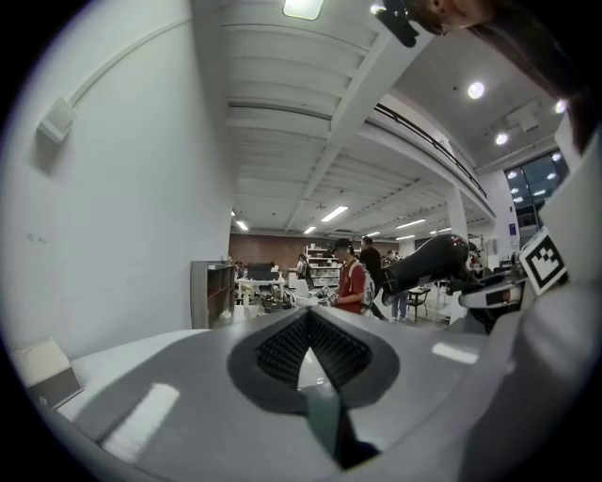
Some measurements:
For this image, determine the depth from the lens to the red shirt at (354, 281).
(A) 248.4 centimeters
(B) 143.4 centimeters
(B)
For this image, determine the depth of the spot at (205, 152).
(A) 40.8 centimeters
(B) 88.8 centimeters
(B)
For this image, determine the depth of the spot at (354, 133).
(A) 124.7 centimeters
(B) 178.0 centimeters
(A)
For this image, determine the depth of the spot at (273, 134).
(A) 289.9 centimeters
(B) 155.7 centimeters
(B)
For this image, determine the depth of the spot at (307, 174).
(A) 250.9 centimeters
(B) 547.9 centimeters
(A)
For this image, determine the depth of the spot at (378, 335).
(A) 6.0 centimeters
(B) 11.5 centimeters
(A)
